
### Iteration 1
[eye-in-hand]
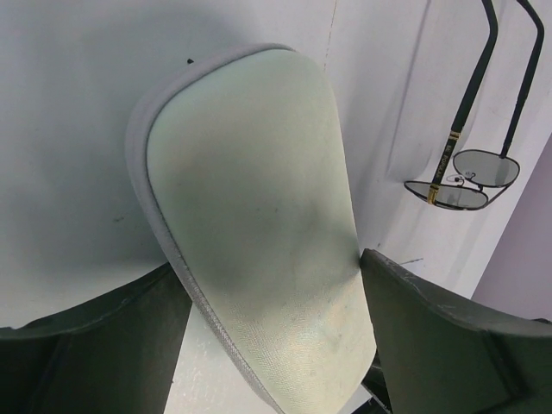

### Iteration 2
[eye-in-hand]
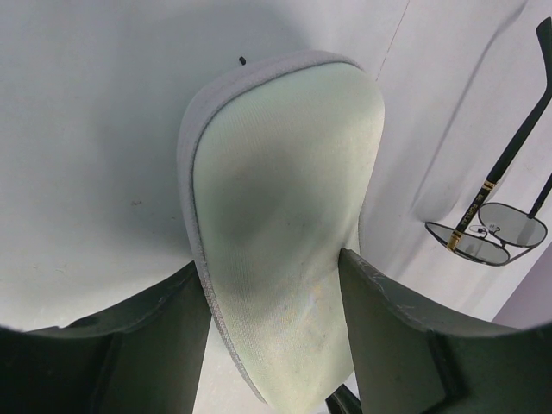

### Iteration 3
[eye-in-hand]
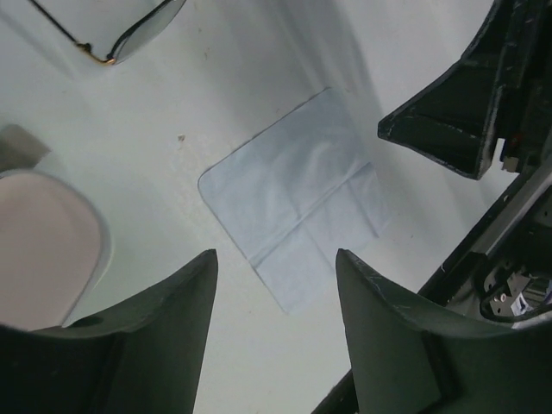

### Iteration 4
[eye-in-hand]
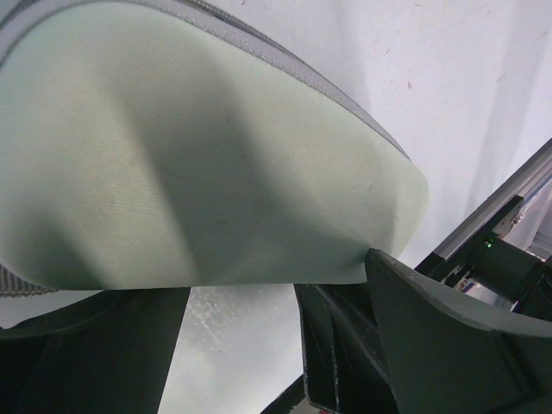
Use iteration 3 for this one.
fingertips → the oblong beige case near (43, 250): 13.5 centimetres
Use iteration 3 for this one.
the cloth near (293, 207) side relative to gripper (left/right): right
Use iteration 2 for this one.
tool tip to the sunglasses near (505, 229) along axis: 8.3 centimetres
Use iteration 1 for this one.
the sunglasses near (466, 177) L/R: right
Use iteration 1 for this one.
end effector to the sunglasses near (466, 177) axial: 11.9 centimetres
